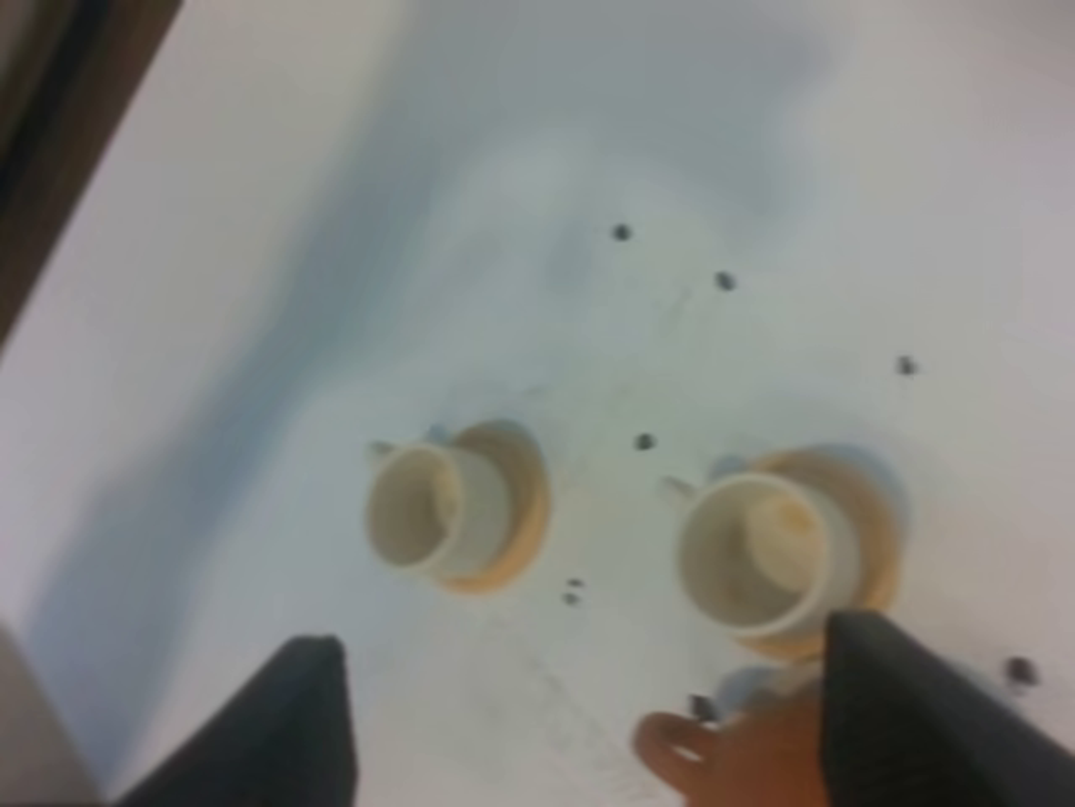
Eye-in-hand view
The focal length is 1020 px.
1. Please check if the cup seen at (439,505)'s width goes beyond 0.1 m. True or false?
false
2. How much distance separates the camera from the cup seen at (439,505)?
0.455 m
